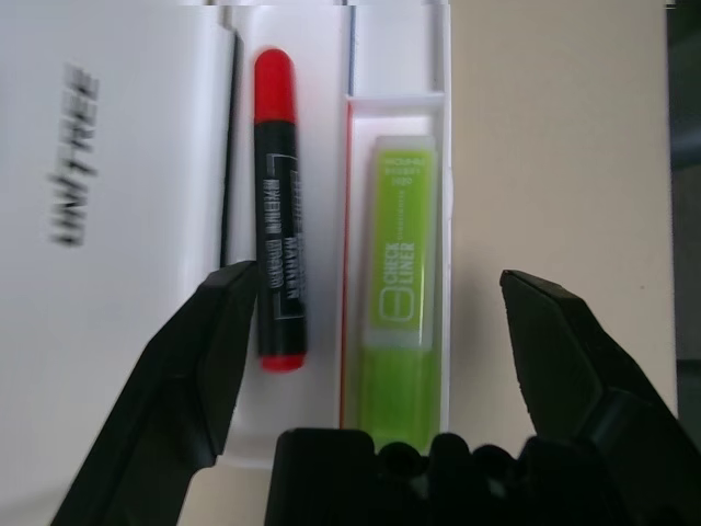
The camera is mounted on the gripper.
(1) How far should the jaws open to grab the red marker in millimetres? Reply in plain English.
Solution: 16 mm or so.
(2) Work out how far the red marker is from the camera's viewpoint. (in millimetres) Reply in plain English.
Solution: 159 mm or so.
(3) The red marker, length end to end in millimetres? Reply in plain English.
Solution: My estimate is 124 mm.
